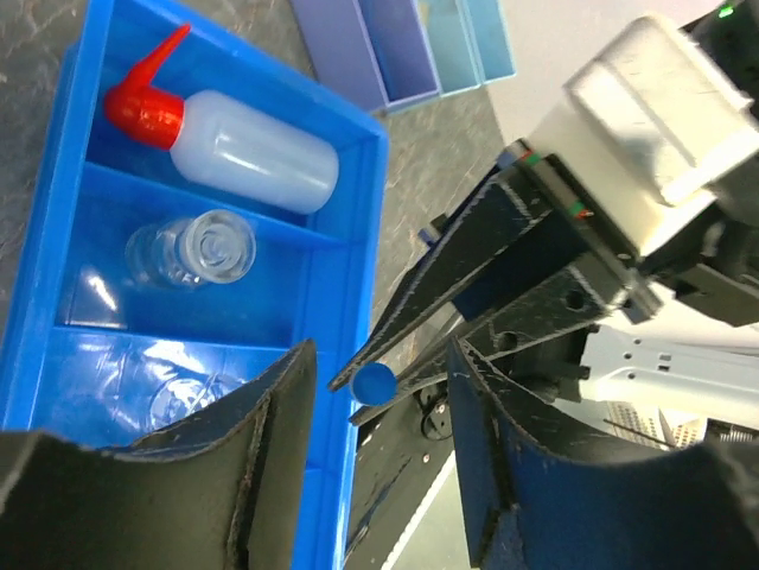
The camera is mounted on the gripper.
If a grayscale depth render shows close things white and distant things black, which would be blacker, the white squeeze bottle located at (225, 145) or the small blue cap located at (372, 382)?

the white squeeze bottle

After a quarter turn clockwise of the image, which of the small blue cap located at (372, 382) or the white squeeze bottle located at (225, 145) lies closer to the left edge?

the small blue cap

Which direction word would guide someone correctly about where the small blue cap located at (372, 382) is relative to the white squeeze bottle located at (225, 145), left or right?

right

A person faces the camera. To push the small blue cap located at (372, 382) toward the white squeeze bottle located at (225, 145), which way should they slide it, their right or left?

right

